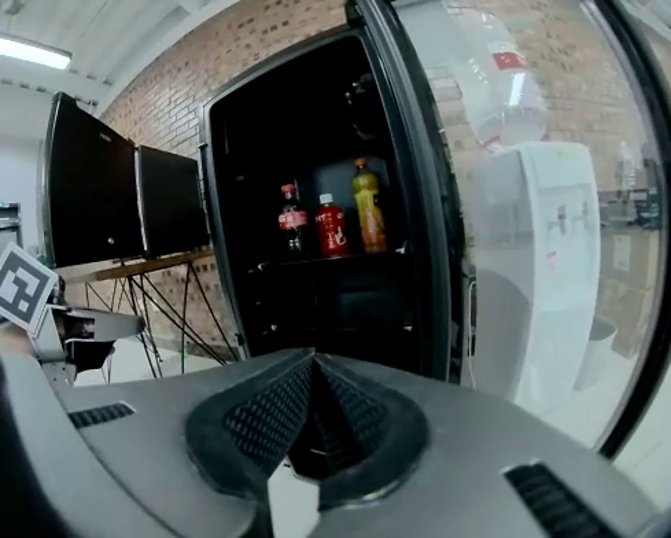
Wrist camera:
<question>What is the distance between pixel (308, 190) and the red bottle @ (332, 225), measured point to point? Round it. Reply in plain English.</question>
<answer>From pixel (308, 190) to the red bottle @ (332, 225) it is 19 centimetres.</answer>
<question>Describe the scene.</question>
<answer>A gripper faces a tall black cabinet with a few bottled drinks on a shelf inside. A white water dispenser is visible through the clear door on the right, and black boxy units sit on a table to the left. A brick wall runs behind them.</answer>
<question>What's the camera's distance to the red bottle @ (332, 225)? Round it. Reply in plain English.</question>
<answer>The red bottle @ (332, 225) appears at a camera distance of 47 centimetres.</answer>
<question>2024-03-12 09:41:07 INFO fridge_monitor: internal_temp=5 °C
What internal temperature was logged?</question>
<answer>The logged internal temperature was 5 °C.</answer>
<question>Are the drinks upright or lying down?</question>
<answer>The drinks are standing upright.</answer>
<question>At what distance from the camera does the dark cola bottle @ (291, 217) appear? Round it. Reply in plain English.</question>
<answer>The distance from the camera to the dark cola bottle @ (291, 217) is 41 centimetres.</answer>
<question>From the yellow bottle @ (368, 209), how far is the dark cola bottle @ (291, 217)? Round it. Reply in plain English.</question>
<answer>Measured in 3D, the distance from the yellow bottle @ (368, 209) to the dark cola bottle @ (291, 217) is 19 centimetres.</answer>
